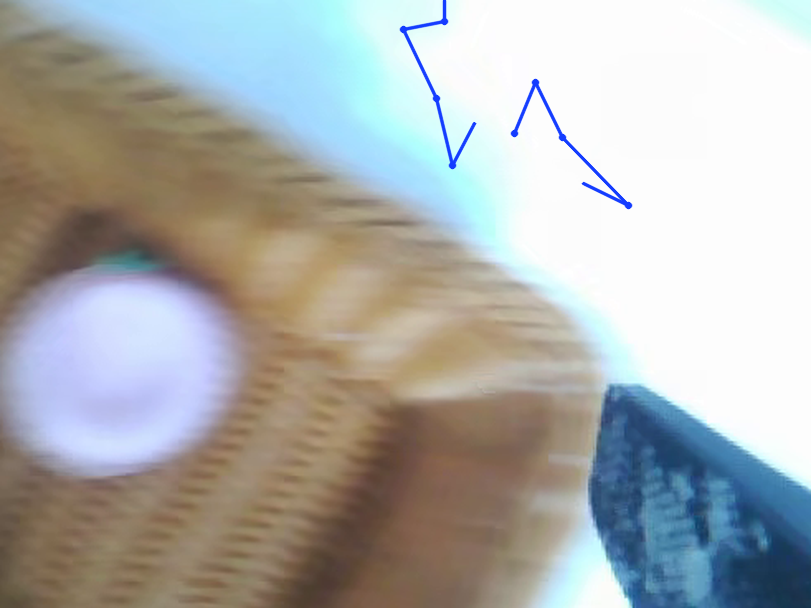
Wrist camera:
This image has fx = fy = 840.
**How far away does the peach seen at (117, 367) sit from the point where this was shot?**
26.0 cm

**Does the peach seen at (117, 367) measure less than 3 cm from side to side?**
No

